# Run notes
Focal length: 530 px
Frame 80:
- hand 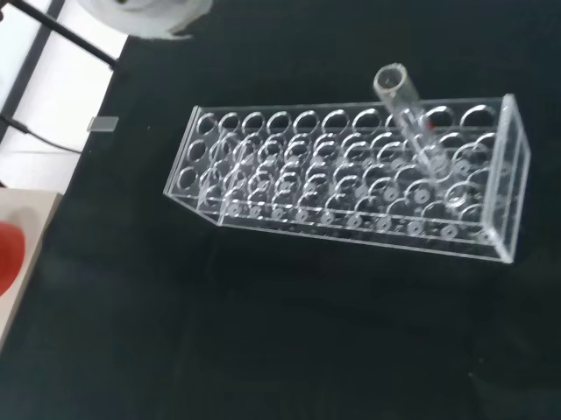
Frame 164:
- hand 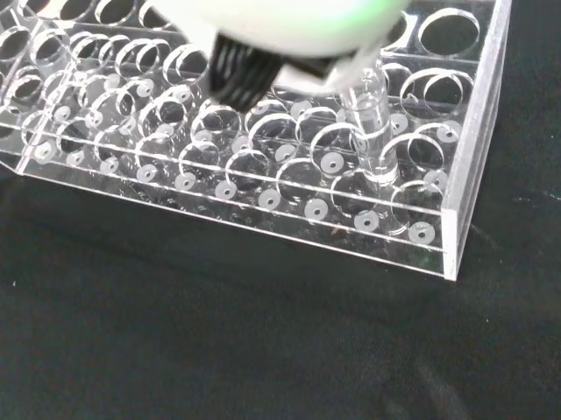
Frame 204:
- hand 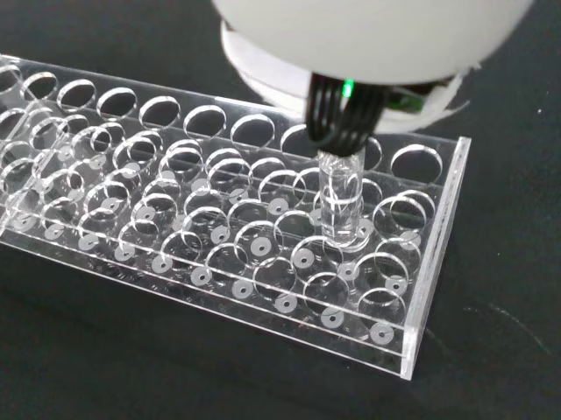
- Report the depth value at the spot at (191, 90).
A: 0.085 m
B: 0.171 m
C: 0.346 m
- C
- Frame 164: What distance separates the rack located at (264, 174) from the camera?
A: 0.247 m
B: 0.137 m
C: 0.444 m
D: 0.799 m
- A
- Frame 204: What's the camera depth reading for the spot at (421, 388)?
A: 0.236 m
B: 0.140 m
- A
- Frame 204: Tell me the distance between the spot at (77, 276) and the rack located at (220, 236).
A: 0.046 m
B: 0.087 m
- B
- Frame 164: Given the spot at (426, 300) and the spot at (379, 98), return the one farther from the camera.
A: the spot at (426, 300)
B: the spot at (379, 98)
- A
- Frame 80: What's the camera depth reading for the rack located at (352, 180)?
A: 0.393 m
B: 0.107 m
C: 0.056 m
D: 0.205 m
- A
